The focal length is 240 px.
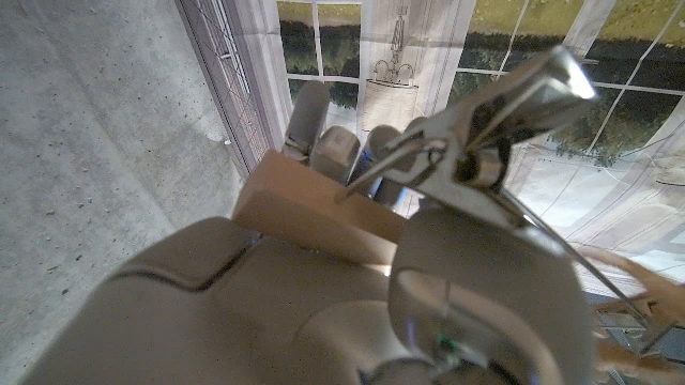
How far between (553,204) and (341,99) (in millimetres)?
520

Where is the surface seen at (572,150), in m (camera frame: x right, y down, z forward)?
(0.432, -0.090, 0.456)

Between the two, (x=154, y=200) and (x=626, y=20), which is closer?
(x=626, y=20)

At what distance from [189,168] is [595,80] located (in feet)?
3.066

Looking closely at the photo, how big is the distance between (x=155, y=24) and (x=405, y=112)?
22.83 inches

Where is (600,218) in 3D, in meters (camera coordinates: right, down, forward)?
(0.565, 0.037, 0.529)

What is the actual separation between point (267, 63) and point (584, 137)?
650 mm

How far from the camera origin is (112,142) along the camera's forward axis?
0.477 m

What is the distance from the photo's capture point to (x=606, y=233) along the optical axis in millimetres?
558

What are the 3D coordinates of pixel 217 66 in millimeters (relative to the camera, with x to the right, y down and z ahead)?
(-288, -277, 533)

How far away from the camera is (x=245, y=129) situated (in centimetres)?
65.5

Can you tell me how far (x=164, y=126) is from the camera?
58.8 centimetres

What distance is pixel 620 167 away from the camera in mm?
450

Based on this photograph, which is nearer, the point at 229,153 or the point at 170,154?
the point at 170,154

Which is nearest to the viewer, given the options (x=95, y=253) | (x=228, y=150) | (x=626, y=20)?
(x=626, y=20)

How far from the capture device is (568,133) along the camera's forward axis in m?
0.447

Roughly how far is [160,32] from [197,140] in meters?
0.253

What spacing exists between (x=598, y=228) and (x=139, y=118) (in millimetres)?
1064

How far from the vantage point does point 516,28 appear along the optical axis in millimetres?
395

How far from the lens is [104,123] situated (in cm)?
45.6

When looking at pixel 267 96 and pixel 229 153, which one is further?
pixel 229 153

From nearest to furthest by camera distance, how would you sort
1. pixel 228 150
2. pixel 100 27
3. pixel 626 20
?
pixel 626 20, pixel 100 27, pixel 228 150

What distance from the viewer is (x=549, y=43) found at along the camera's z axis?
1.305 feet
